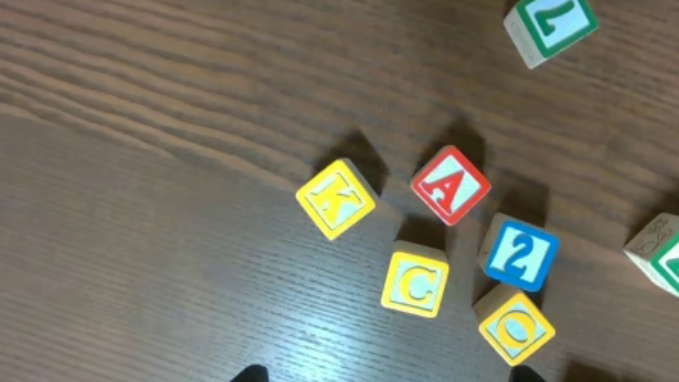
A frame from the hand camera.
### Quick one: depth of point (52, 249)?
It's roughly 30.5 cm from the lens.

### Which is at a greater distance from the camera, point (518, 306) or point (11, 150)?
Farther: point (11, 150)

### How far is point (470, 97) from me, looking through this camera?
Point (470, 97) sits about 26.5 cm away.

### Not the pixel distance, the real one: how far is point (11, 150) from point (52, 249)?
It comes to 6.1 cm.

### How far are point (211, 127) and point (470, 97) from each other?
I'd say 14.4 cm.

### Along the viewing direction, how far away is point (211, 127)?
It's 28.6 cm away.

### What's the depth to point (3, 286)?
The depth is 31.1 cm.

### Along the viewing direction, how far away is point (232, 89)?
Close to 28.2 cm.

